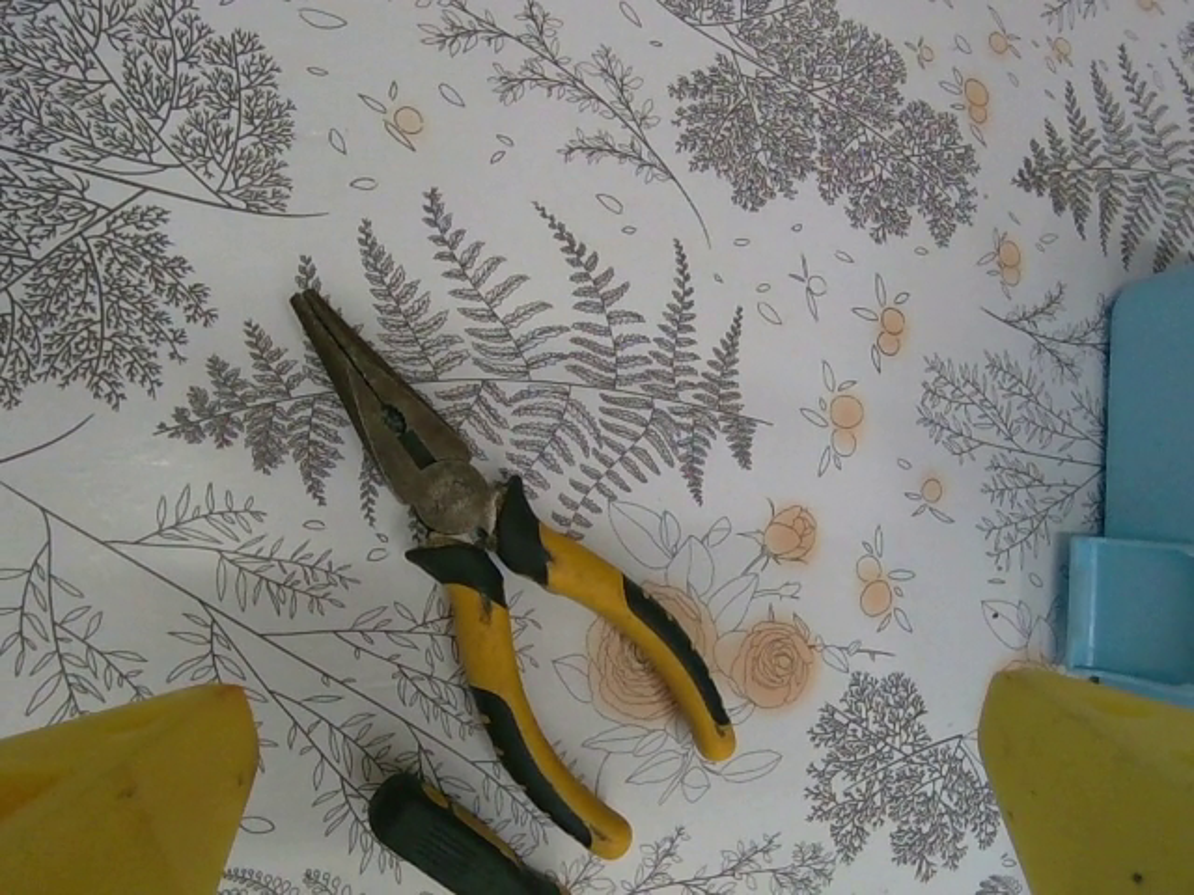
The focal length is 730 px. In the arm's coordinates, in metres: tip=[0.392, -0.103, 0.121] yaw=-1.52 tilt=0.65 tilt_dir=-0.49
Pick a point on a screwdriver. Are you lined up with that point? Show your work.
Screwdriver: pixel (416, 821)
Going straight down, the gripper lands at: (481, 624)
Gap right in the picture ≈ -0.015 m
Gap up in the picture ≈ -0.043 m
Picture right, in the arm's axes = (cos(yaw), sin(yaw)) = (cos(-1.52), sin(-1.52)) = (0.051, -0.999)
Picture up, in the arm's axes = (-sin(yaw), cos(yaw)) = (0.999, 0.051)
Move = gap right * picture right + gap up * picture up = -0.015 * (0.051, -0.999) + (-0.043) * (0.999, 0.051) = (-0.044, 0.013) m
Target = tip + move = (0.392, -0.103) + (-0.044, 0.013) = (0.348, -0.090) m
Distance to move = sqrt((-0.044)^2 + 0.013^2) = 0.046 m
Lined up (within 0.02 m)? 0.046 >= 0.02, so no
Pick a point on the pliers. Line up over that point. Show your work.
Pliers: pixel (474, 517)
Going straight down, the gripper lands at: (481, 624)
Gap right in the picture ≈ -0.002 m
Gap up in the picture ≈ 0.026 m
Picture right, in the arm's axes = (cos(yaw), sin(yaw)) = (cos(-1.52), sin(-1.52)) = (0.051, -0.999)
Picture up, in the arm's axes = (-sin(yaw), cos(yaw)) = (0.999, 0.051)
Move = gap right * picture right + gap up * picture up = -0.002 * (0.051, -0.999) + 0.026 * (0.999, 0.051) = (0.026, 0.003) m
Target = tip + move = (0.392, -0.103) + (0.026, 0.003) = (0.418, -0.100) m
Distance to move = sqrt(0.026^2 + 0.003^2) = 0.026 m
Lined up to begin with (within 0.02 m)? 0.026 >= 0.02, so no
